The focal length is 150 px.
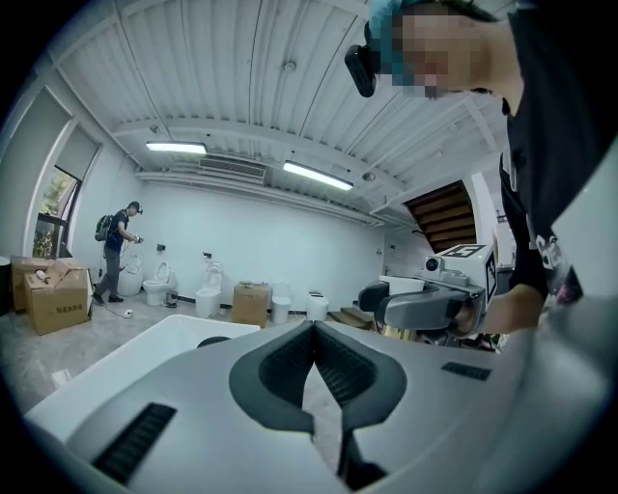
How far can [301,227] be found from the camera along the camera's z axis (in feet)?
11.24

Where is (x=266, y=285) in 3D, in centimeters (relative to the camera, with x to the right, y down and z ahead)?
(-89.5, 82.7, 291.7)

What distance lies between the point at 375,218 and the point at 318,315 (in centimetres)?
272.4

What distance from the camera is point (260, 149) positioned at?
2121mm

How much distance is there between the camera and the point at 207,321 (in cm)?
95.1

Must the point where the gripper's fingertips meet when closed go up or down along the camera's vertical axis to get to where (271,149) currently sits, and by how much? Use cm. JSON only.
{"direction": "up", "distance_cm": 164.8}

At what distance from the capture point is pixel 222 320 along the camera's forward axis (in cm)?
219.0

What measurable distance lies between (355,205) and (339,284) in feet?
6.75

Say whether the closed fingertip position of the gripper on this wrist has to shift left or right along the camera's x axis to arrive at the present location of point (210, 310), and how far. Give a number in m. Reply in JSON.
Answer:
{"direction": "left", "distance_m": 1.702}

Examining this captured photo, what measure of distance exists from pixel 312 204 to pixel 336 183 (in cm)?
92.6

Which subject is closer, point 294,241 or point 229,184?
point 229,184

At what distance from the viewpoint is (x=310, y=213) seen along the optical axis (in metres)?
3.52

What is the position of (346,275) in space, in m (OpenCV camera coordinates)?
(0.931, 0.773, 3.655)

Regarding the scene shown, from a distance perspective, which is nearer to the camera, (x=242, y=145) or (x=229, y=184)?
(x=242, y=145)

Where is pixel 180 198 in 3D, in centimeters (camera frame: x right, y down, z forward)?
(-298.9, -109.2, 262.2)

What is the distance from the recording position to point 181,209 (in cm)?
262.2

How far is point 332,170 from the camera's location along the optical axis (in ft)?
8.21

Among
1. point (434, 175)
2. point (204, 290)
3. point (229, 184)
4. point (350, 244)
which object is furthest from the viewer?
point (350, 244)

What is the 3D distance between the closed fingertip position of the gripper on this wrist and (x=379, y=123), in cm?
217.6

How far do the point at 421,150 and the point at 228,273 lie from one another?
4070 mm

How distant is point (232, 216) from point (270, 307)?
2141mm

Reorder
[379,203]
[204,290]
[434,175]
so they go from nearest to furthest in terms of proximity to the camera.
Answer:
[434,175], [204,290], [379,203]

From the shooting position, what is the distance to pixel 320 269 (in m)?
3.46

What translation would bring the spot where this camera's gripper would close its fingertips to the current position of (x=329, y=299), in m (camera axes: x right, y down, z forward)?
(0.480, 1.287, 3.356)

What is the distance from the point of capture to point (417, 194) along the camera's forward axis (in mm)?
2261

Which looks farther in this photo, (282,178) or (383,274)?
(383,274)

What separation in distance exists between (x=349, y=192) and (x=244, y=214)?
7.855 ft
